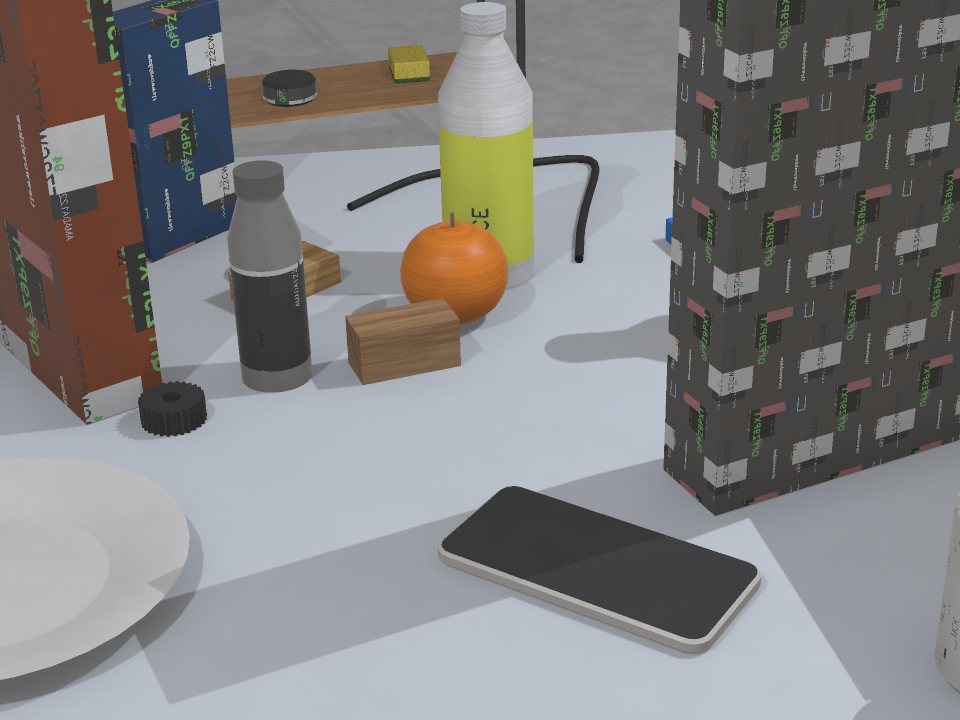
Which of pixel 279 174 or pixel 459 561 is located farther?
pixel 279 174

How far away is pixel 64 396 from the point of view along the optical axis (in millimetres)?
1006

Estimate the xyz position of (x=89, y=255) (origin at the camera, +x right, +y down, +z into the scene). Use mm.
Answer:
(-226, -61, 945)

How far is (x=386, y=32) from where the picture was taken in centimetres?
370.3

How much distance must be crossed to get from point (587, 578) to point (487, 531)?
0.067m

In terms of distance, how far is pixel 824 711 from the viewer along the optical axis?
2.445 feet

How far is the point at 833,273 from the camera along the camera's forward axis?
848 mm

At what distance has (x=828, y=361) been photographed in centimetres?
87.4

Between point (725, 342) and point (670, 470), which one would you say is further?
point (670, 470)

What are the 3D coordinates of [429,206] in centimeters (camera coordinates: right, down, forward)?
(-3.9, -12.0, 127.2)

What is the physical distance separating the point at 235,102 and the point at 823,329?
1844 mm

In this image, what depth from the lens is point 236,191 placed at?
969 millimetres

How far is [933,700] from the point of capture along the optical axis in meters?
0.750

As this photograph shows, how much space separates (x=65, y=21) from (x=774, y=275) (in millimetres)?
403

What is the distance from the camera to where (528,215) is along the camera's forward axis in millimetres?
1126

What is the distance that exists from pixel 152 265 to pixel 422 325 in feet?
0.878

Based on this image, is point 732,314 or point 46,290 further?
point 46,290

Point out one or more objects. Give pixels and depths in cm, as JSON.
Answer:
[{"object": "bottle", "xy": [489, 139], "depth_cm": 108.2}, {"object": "box", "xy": [177, 121], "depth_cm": 117.0}]
